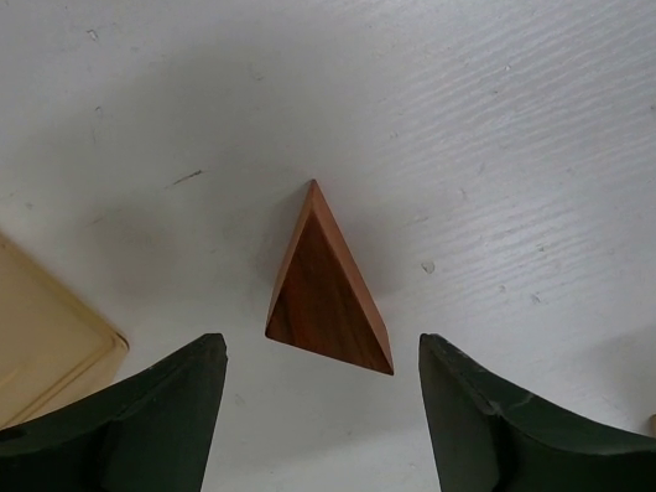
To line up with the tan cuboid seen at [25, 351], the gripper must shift left.
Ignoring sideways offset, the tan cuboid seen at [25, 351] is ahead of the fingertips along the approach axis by 14 mm.
